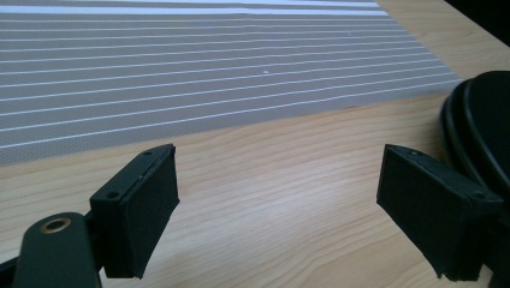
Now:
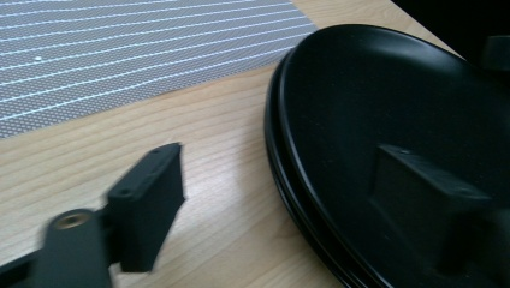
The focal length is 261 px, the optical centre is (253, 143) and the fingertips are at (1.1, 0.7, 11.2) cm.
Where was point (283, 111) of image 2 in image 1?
[474, 129]
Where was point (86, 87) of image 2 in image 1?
[297, 95]
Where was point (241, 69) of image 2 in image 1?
[397, 97]
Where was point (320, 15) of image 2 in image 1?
[450, 59]
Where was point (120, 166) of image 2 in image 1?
[329, 154]
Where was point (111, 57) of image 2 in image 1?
[308, 76]
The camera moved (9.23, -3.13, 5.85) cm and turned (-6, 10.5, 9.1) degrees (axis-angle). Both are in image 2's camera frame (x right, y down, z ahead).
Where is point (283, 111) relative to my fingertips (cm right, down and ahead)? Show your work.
Same point in image 1: (474, 129)
Lens distortion: small
With the camera's turn undone = (474, 129) rotated by (6, -10.5, -9.1) degrees = (399, 77)
Parallax in x = 399 - 283 = 116 px
Pixels from centre = 399 - 253 = 146 px
Depth = (focal length * move right - pixels from centre * move ahead) / parallax = (261 * 9.23 - 146 * 5.85) / 116 = (2409.03 - 854.1) / 116 = 1554.93 / 116 = 13.4 cm
Right of the camera = (x - centre x) * depth / focal length = (283 - 253) * 13.4 / 261 = 1.5 cm
Down from the camera = (y - centre y) * depth / focal length = (111 - 143) * 13.4 / 261 = -1.6 cm
Offset = (right, down, depth) - fingertips = (1.5, -1.6, 13.4) - (1.1, 0.7, 11.2) = (0.4, -2.3, 2.2) cm
Would the fingertips close on that exact spot? no
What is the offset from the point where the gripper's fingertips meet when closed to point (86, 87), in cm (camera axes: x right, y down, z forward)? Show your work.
Same point in image 1: (297, 95)
Lens distortion: small
With the camera's turn undone = (297, 95) rotated by (6, -10.5, -9.1) degrees = (239, 64)
Parallax in x = 239 - 86 = 153 px
Pixels from centre = 239 - 253 = -14 px
Depth = (focal length * move right - pixels from centre * move ahead) / parallax = (261 * 9.23 - (-14) * 5.85) / 153 = (2409.03 - (-81.9)) / 153 = 2490.93 / 153 = 16.3 cm
Right of the camera ≈ -10.6 cm
Down from the camera ≈ -3.6 cm
Offset = (right, down, depth) - fingertips = (-10.6, -3.6, 16.3) - (1.1, 0.7, 11.2) = (-11.7, -4.3, 5.1) cm
Would the fingertips close on that exact spot? no
